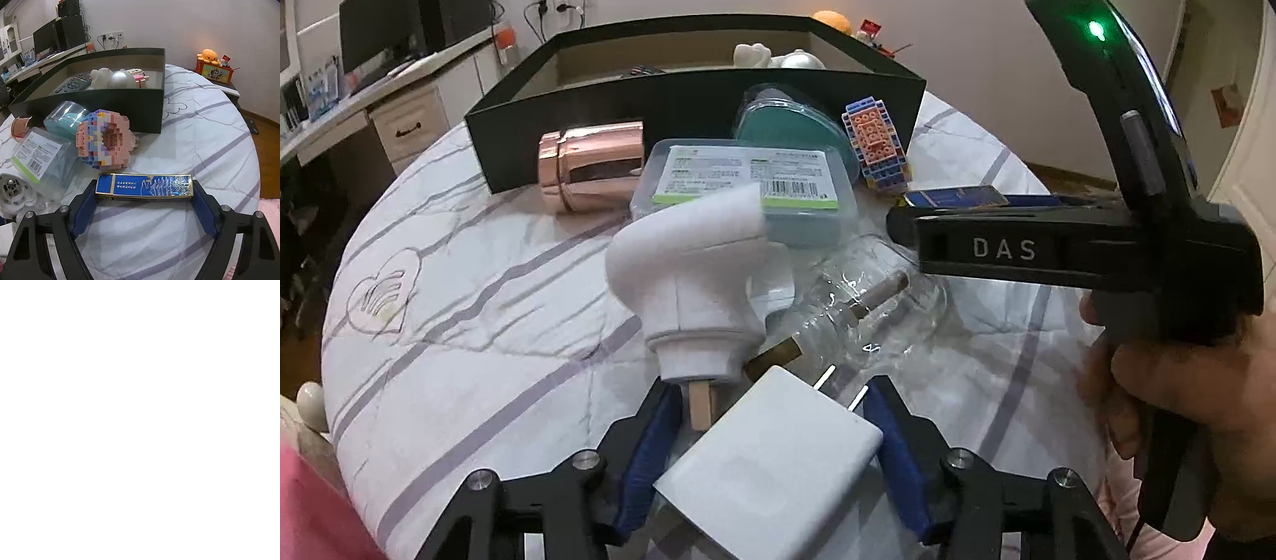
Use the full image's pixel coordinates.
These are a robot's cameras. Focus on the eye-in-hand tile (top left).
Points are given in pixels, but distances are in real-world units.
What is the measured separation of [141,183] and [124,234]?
44 millimetres

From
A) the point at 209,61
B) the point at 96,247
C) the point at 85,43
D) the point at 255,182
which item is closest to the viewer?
the point at 96,247

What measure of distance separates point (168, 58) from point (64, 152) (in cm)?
137.1

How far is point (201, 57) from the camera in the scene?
0.893 meters

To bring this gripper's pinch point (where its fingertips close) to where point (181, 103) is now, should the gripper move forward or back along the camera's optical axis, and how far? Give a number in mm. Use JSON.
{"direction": "forward", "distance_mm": 62}

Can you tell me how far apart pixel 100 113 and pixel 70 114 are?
0.039 m

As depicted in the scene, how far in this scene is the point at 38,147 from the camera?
0.363ft

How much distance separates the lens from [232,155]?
12.5 centimetres

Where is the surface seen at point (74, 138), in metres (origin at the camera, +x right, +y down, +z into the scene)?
(-0.060, -0.002, 0.112)

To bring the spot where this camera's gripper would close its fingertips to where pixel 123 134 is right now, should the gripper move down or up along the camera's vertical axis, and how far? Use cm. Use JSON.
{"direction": "up", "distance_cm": 4.9}

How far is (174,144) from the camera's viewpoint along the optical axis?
0.140m

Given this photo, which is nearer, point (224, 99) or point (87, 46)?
point (224, 99)

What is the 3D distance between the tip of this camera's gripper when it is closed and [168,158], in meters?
0.035

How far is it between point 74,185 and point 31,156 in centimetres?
5.7

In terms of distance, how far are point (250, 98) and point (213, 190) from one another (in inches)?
66.79

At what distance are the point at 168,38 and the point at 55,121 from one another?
1.331 metres

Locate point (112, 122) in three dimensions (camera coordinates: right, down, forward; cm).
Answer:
(-2.3, -1.5, 11.2)

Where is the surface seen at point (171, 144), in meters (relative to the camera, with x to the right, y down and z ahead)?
(0.033, 0.005, 0.140)

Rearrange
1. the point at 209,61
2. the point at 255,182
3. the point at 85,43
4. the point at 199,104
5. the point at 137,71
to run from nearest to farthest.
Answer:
the point at 255,182 → the point at 199,104 → the point at 137,71 → the point at 209,61 → the point at 85,43

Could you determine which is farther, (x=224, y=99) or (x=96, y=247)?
(x=224, y=99)

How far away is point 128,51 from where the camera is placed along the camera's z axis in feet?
0.911

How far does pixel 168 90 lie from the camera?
0.215 m

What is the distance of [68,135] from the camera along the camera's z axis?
0.370 ft

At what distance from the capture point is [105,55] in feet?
0.948

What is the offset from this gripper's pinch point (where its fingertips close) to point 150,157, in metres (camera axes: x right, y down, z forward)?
(0.005, -0.027, 0.004)

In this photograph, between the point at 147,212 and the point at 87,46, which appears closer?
the point at 147,212

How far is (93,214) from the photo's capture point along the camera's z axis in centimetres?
9.5
